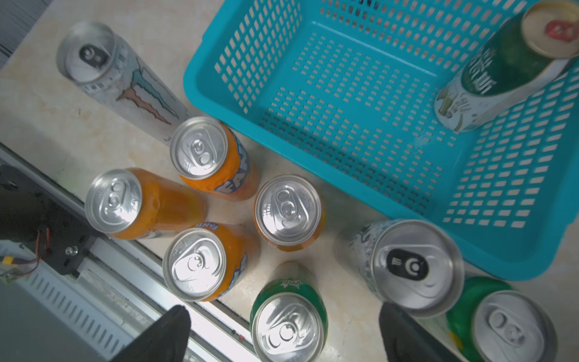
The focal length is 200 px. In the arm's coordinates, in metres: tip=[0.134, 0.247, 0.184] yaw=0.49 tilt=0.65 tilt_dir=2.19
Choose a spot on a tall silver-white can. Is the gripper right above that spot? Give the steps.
Tall silver-white can: pixel (88, 53)
Where the gripper would land: (300, 258)
Gap right in the image ≈ -0.170 m
Gap up in the image ≈ 0.168 m
Image right, in the arm's axes = (cos(yaw), sin(yaw)) = (cos(0.49), sin(0.49)) = (0.882, 0.471)
Image up, in the arm's axes = (-sin(yaw), cos(yaw)) = (-0.471, 0.882)
Move = gap right × image right + gap up × image up = -0.170 × (0.882, 0.471) + 0.168 × (-0.471, 0.882) = (-0.229, 0.068) m
Goal = tip + move = (0.134, 0.247) + (-0.229, 0.068) = (-0.095, 0.315) m
Length of the move = √((-0.229)² + 0.068²) = 0.239 m
Lined up (within 0.02 m)? 0.239 ≥ 0.02, so no
